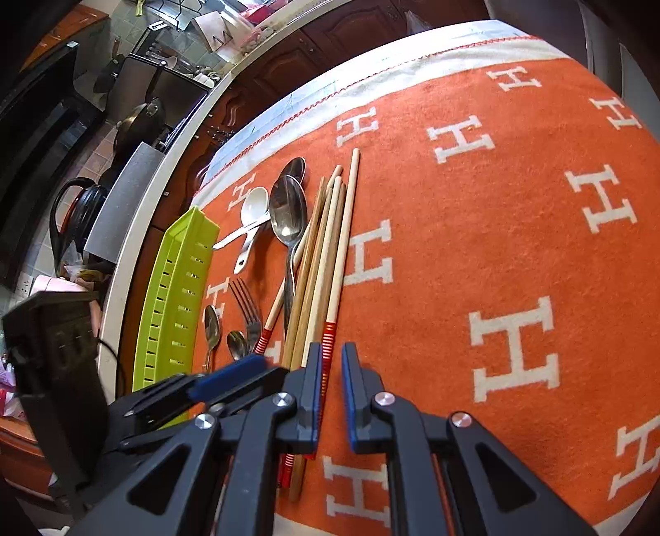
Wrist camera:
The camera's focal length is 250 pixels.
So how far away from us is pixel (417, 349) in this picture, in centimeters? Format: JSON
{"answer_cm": 12.3}
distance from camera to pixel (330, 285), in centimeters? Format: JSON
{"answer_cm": 16.9}
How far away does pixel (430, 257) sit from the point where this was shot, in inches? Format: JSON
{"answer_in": 5.3}
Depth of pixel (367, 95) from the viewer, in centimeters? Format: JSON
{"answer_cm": 22.5}
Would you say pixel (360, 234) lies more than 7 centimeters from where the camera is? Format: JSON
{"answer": true}
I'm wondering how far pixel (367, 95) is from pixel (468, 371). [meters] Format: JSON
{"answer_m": 0.285}
